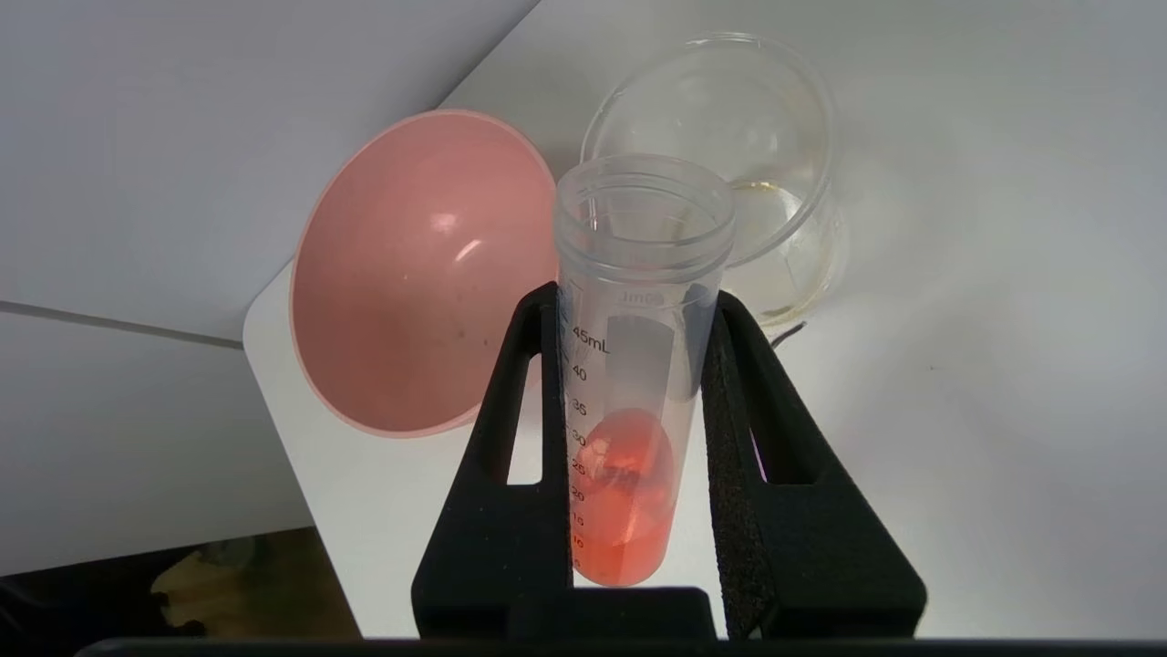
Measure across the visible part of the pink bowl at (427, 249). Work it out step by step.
Real size ≈ 14.8 cm
Edges: (336, 413), (502, 123)
Size in the image = √((502 - 336)² + (413 - 123)²) = 334 px
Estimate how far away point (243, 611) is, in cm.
134.9
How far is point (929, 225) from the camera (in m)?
0.249
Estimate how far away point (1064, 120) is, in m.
0.235
